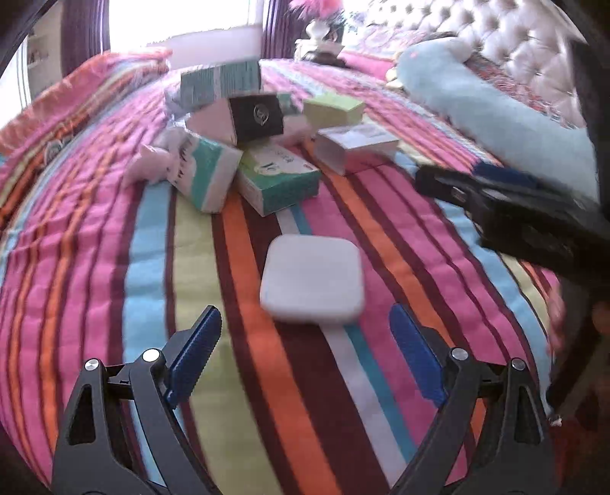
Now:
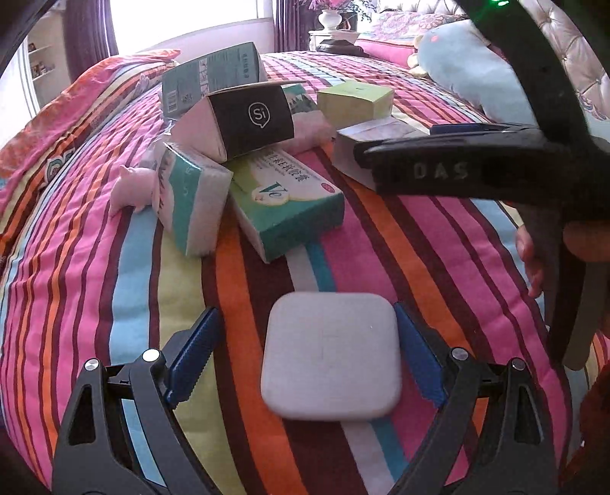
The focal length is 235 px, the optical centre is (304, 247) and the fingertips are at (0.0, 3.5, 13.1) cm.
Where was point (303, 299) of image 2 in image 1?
[292, 240]
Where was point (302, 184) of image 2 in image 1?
[290, 164]
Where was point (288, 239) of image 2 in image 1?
[279, 199]
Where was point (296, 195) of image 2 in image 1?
[286, 170]
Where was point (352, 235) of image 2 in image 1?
[324, 202]
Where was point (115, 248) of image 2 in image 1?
[131, 211]
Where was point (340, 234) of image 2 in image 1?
[315, 200]
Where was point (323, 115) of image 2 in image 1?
[306, 119]
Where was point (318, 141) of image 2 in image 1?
[301, 139]
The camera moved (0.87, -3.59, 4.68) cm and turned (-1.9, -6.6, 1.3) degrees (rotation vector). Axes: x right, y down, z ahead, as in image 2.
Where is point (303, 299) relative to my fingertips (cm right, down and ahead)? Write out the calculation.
Same point in image 1: (292, 240)
Lens distortion: small
With the camera's turn undone = (292, 240) rotated by (1.9, 6.6, -1.3) degrees = (319, 232)
Parallax in y = 232 - 299 = -67 px
Pixels from centre = 232 - 247 = -15 px
Depth = (focal length × move down - pixels from centre × move ahead) / parallax = (235 × (-3.59) - (-15) × 4.68) / (-67) = (-843.65 - (-70.2)) / (-67) = -773.45 / (-67) = 11.5 cm
Right of the camera = (x - centre x) × depth / focal length = (303 - 304) × 11.5 / 235 = 0.0 cm
Down from the camera = (y - centre y) × depth / focal length = (299 - 247) × 11.5 / 235 = 2.5 cm
Offset = (right, down, depth) - fingertips = (0.0, 2.5, 11.5) - (0.0, 3.5, 13.1) = (0.0, -1.0, -1.6) cm
Between the fingers? maybe
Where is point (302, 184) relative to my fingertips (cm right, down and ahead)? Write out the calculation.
Same point in image 1: (290, 164)
Lens distortion: too large to triangulate
Estimated depth ≈ 12.8 cm
Right of the camera ≈ -0.1 cm
Down from the camera ≈ -3.6 cm
Offset = (right, down, depth) - fingertips = (-0.1, -3.6, 12.8) - (0.0, 3.5, 13.1) = (-0.1, -7.1, -0.3) cm
Between the fingers? no
